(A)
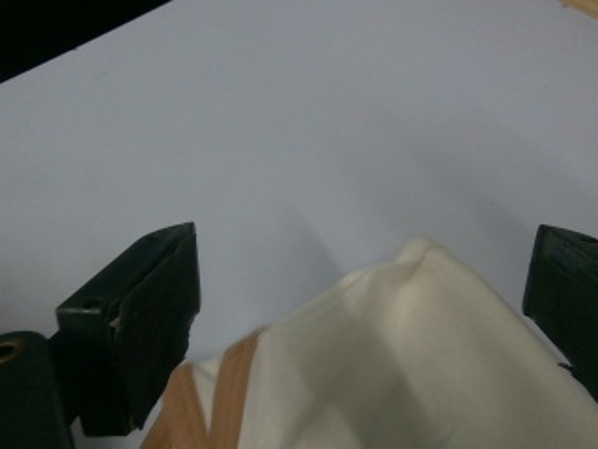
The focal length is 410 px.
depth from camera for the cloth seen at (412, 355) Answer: 5.4 inches
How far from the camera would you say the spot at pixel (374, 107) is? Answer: 8.0 inches
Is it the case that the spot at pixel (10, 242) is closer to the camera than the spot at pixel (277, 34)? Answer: yes
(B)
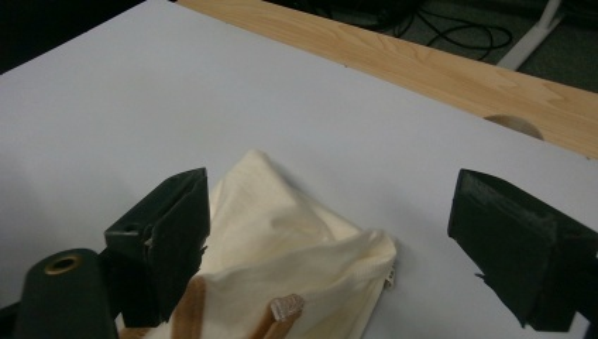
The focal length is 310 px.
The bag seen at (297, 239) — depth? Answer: 7.5 inches
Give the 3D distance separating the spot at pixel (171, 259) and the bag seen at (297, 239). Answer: 4.9 inches
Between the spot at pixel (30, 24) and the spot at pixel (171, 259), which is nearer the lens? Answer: the spot at pixel (171, 259)
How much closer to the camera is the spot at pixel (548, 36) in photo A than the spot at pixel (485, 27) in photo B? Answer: 47.1 inches
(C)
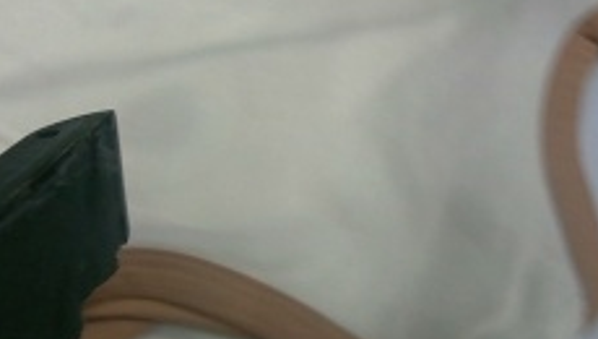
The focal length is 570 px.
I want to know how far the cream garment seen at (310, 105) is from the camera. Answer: 7.3 inches
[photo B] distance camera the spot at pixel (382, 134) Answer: 9.5 inches
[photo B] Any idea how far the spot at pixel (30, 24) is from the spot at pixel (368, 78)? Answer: 21.9 inches
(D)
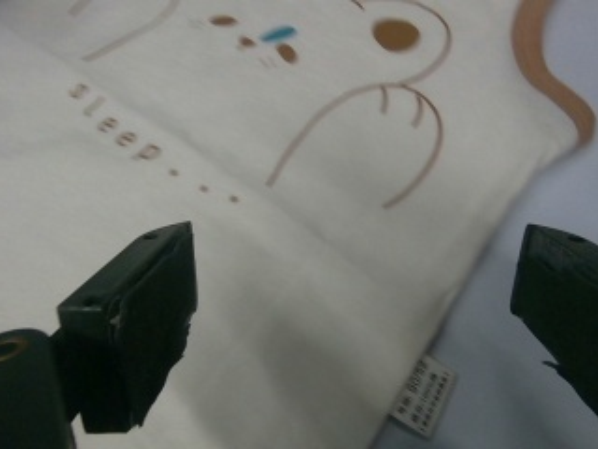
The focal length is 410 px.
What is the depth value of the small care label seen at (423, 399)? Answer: 4.4 inches
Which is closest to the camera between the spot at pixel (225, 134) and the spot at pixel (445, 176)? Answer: the spot at pixel (445, 176)
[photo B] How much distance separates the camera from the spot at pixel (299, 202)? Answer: 7.9 inches
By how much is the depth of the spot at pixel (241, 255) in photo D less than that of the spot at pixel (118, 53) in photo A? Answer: 5.7 inches
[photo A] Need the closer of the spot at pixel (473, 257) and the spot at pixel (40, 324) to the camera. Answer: the spot at pixel (473, 257)
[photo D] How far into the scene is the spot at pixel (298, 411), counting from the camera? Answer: 4.4 inches
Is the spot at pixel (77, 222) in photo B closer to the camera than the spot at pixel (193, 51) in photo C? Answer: no
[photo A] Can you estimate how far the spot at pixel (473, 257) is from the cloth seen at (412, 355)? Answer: 1.8 inches
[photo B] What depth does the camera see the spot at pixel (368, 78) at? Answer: 11.4 inches
